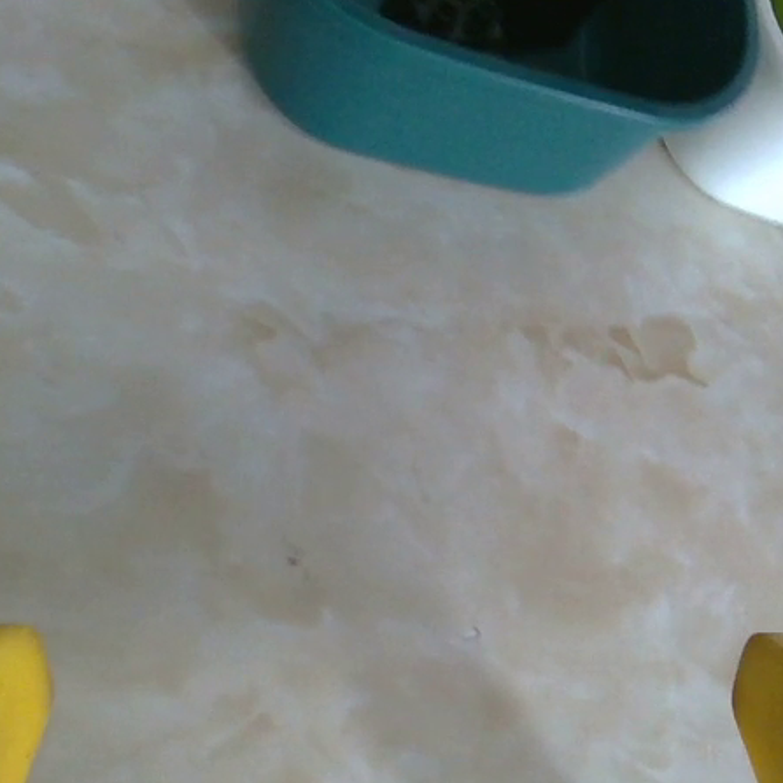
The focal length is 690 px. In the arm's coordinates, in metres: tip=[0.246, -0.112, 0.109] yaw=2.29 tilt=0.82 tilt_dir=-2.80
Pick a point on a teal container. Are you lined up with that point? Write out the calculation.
Teal container: at (664, 56)
Where the gripper would land, going straight down: (252, 642)
Gap right in the image ≈ 0.124 m
Gap up in the image ≈ 0.197 m
Image right, in the arm's axes = (cos(yaw), sin(yaw)) = (cos(2.29), sin(2.29)) = (-0.659, 0.752)
Image up, in the arm's axes = (-sin(yaw), cos(yaw)) = (-0.752, -0.659)
Move = gap right * image right + gap up * image up = 0.124 * (-0.659, 0.752) + 0.197 * (-0.752, -0.659) = (-0.230, -0.037) m
New position = tip + move = (0.246, -0.112) + (-0.230, -0.037) = (0.016, -0.149) m
Length of the move = sqrt((-0.230)^2 + (-0.037)^2) = 0.233 m
Lined up (within 0.02 m)? 0.233 >= 0.02, so no
